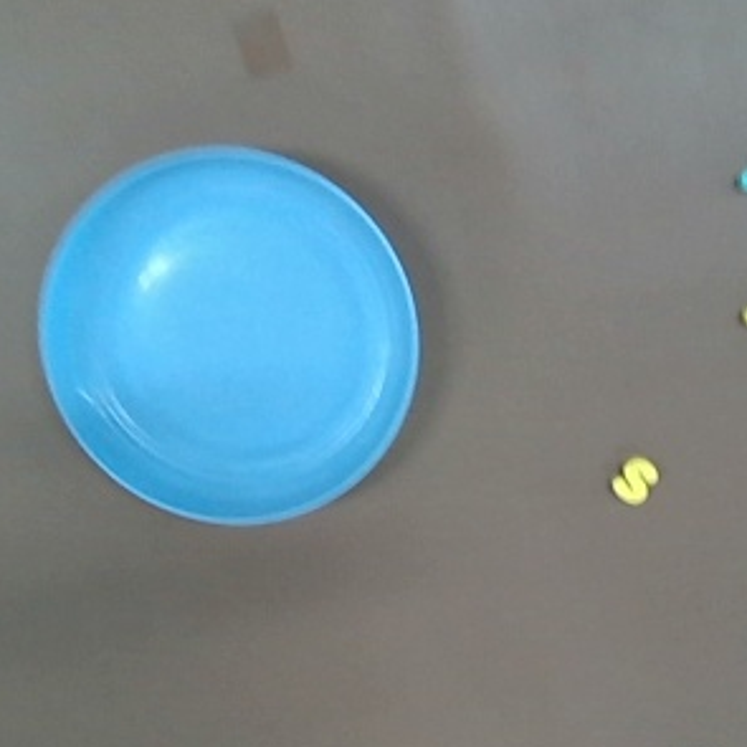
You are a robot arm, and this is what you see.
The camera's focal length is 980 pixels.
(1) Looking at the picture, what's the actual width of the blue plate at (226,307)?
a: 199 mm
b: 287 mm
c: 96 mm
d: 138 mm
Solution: a
